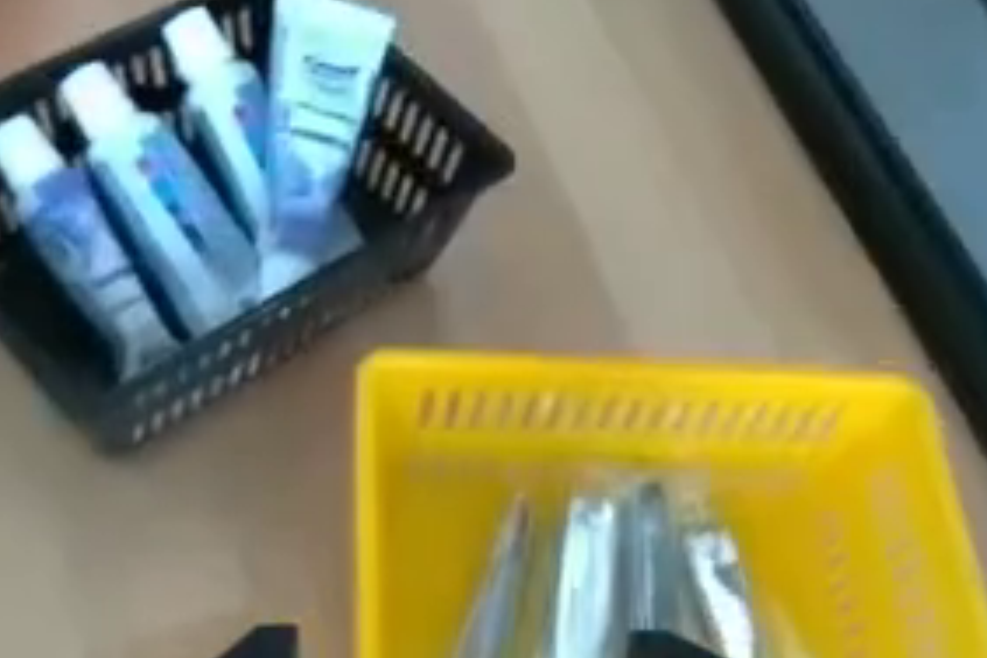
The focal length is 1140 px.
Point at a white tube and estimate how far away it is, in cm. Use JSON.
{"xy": [330, 36], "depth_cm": 34.2}
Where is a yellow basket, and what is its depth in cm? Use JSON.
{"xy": [488, 425], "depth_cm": 30.7}
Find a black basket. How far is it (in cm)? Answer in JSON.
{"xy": [432, 159], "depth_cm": 35.7}
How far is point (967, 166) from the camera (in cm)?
165.0
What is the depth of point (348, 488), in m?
0.34
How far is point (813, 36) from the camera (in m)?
0.43
